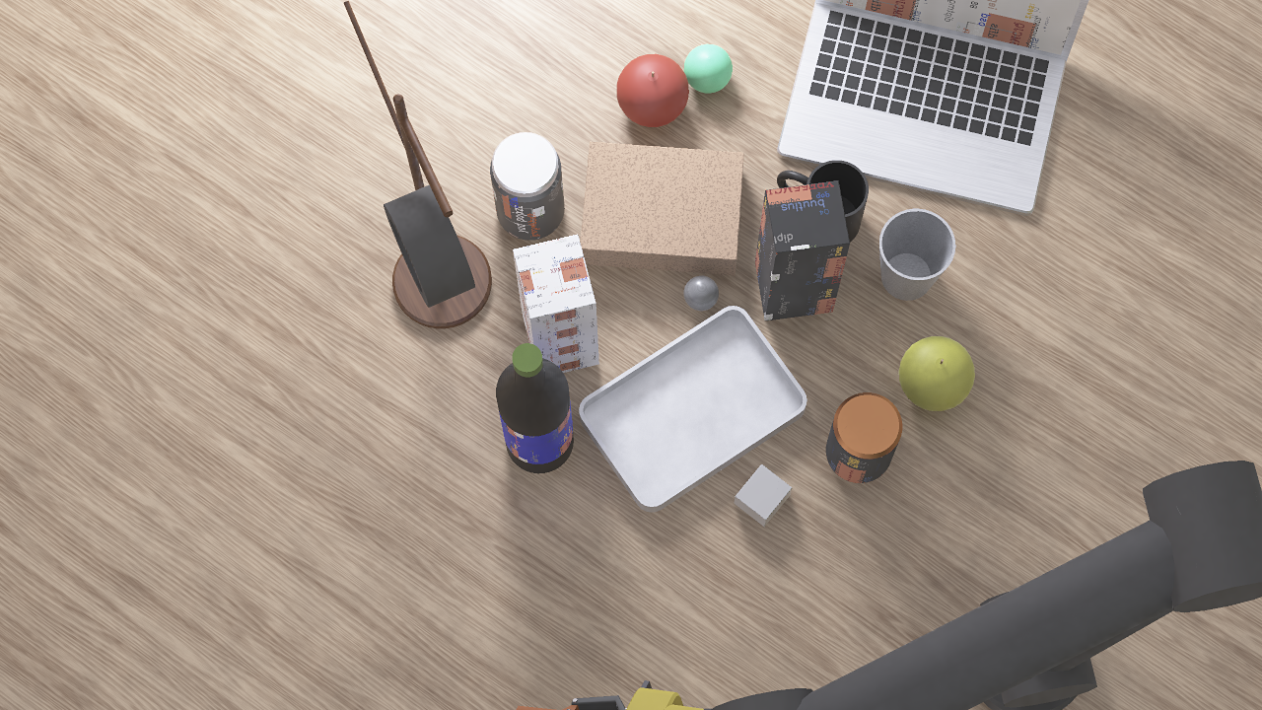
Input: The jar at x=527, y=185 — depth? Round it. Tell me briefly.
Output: Approximately 2.5 meters.
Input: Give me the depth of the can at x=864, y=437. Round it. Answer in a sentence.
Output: It's about 2.4 meters away.
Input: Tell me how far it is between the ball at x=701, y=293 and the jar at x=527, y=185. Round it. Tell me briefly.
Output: Roughly 0.2 meters.
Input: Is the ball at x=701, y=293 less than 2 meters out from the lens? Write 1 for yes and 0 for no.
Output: 0
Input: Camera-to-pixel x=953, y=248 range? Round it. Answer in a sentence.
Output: It's about 2.5 meters away.
